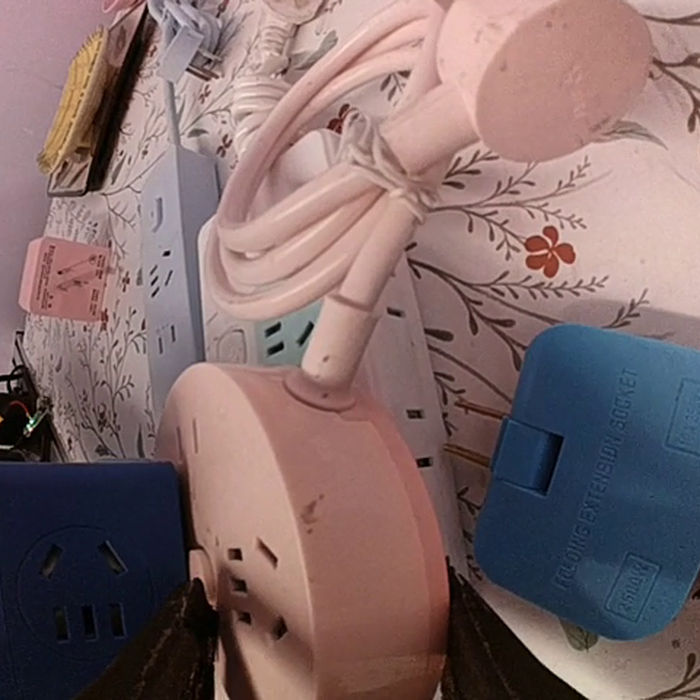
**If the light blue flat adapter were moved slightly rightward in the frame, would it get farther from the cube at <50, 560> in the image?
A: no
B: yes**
B

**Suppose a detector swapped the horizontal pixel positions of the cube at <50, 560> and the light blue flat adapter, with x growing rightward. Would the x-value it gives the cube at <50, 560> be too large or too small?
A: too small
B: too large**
B

